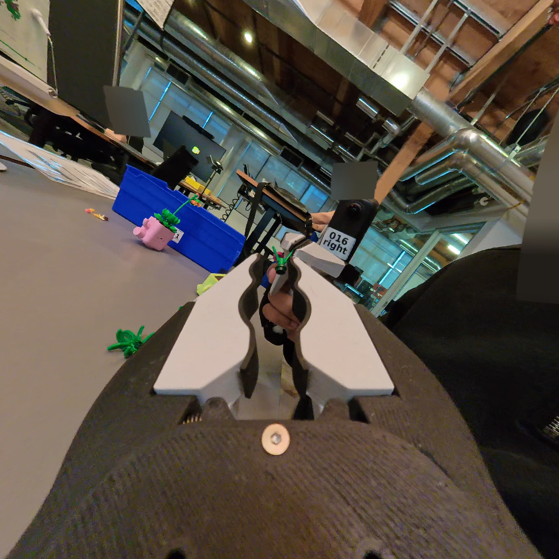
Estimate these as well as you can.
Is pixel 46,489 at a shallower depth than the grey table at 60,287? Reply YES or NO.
YES.
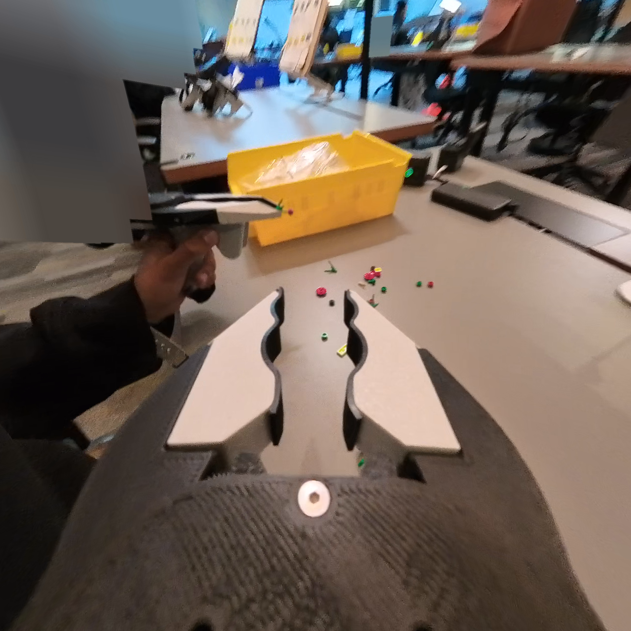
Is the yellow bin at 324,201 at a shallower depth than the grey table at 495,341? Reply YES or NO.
NO.
